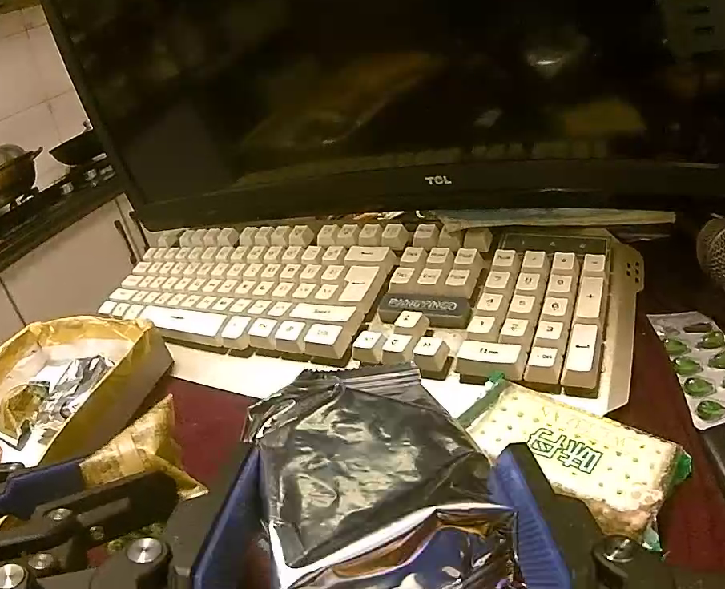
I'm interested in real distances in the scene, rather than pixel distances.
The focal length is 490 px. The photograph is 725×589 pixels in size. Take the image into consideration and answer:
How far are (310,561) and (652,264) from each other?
0.319 m

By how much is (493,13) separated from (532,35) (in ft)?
0.091

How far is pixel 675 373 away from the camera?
0.214m

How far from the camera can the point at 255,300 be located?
35.7 cm

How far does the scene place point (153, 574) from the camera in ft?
0.226

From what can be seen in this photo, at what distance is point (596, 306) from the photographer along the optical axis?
9.69 inches

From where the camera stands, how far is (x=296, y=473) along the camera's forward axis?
110mm

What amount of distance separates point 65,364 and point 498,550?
0.435 m

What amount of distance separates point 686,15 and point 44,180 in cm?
177.0

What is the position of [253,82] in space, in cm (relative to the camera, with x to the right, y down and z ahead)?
(-8.7, -16.9, 36.1)

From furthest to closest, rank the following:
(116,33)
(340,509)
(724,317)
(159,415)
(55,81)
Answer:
1. (55,81)
2. (116,33)
3. (724,317)
4. (159,415)
5. (340,509)

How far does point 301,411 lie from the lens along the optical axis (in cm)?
12.9

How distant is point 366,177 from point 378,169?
0.50 inches

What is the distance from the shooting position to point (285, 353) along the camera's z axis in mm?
325

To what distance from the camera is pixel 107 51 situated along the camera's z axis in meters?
0.394

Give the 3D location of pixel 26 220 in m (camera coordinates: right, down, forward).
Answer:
(-0.895, -0.208, 1.080)

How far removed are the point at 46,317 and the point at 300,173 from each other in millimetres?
950

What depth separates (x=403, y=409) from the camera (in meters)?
0.133

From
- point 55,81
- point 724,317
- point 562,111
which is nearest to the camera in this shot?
point 724,317

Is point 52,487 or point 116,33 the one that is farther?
point 116,33

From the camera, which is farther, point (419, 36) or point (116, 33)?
point (116, 33)

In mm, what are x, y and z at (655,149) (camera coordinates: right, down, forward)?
(186, -96, 266)
